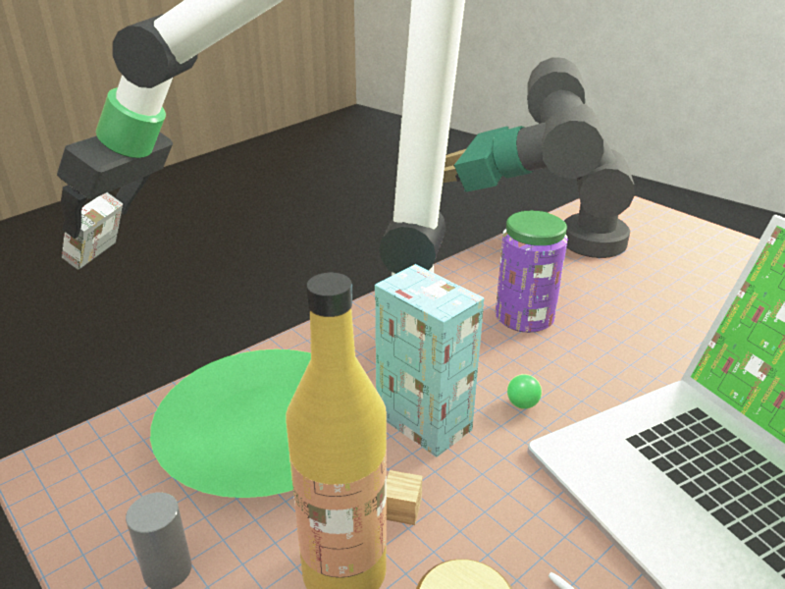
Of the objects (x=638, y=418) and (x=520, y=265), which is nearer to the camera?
(x=638, y=418)

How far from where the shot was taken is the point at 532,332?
0.93 meters

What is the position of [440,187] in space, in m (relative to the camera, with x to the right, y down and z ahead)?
(0.053, -0.119, 0.762)

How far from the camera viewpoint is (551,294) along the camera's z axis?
2.953ft

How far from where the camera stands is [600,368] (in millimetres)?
864

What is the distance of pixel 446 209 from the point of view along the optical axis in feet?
10.80

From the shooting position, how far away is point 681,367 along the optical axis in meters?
0.87

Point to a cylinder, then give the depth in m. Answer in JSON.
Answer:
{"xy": [159, 540], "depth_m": 0.563}

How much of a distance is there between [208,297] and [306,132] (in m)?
1.95

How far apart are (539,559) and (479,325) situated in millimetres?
226

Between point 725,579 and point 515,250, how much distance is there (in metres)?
0.43

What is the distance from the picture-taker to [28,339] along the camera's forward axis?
2373mm

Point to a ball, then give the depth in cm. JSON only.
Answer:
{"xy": [524, 392], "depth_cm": 77.5}

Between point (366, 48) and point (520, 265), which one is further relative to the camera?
point (366, 48)

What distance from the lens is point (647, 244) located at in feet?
3.77

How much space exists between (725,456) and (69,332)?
2259 mm

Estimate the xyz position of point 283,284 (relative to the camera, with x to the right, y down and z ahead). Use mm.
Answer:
(-434, -41, 2694)

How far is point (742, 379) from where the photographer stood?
766 mm

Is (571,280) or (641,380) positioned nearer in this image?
(641,380)
